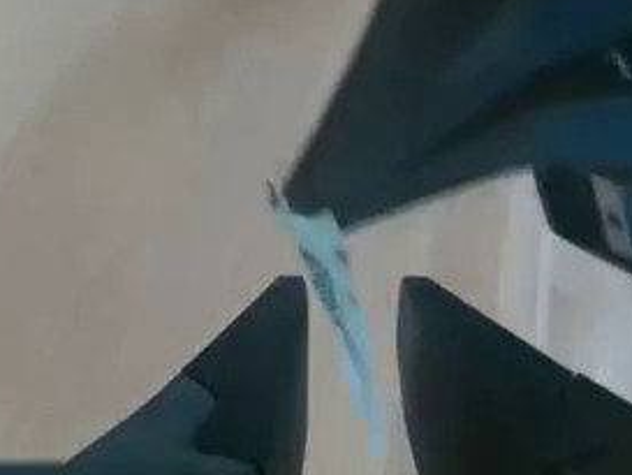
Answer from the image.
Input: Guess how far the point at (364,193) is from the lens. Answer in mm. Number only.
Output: 154
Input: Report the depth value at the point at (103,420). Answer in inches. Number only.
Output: 9.2
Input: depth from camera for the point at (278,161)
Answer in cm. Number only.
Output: 32.9
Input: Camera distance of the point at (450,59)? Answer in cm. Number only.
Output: 15.1
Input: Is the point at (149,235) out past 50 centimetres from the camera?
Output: No
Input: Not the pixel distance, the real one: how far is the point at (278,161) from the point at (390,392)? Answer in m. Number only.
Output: 0.110
